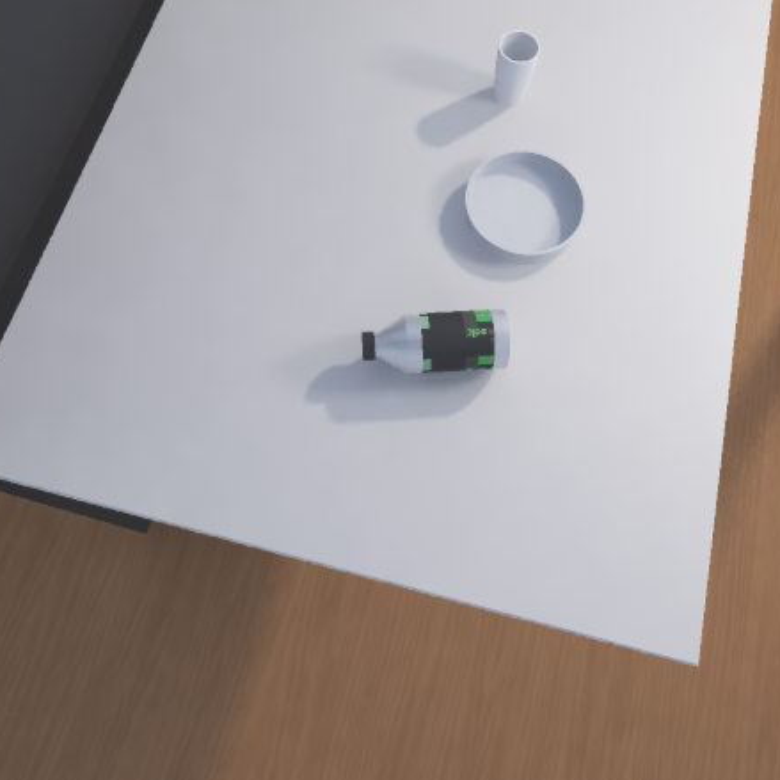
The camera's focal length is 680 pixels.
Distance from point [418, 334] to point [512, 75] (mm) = 346
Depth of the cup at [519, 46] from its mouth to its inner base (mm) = 70
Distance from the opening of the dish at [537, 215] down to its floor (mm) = 21
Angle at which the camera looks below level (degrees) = 73
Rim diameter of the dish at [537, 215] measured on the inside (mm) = 131
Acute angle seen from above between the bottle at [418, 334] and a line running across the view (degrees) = 4
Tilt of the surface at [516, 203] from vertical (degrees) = 90
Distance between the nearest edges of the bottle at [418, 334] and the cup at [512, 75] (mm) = 289
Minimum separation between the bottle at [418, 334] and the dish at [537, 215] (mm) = 77
